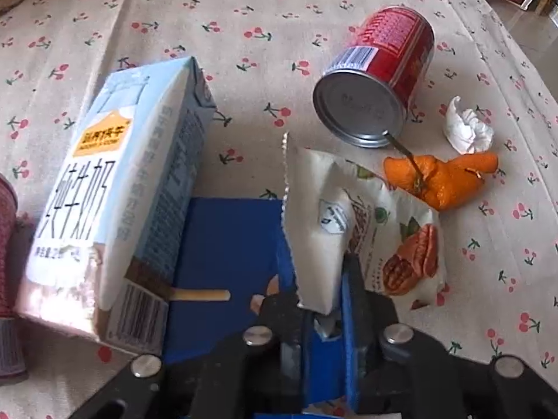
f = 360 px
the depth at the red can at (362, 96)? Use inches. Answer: 6.9 in
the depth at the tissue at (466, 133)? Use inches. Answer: 8.1 in
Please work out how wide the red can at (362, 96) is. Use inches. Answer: 1.7 in
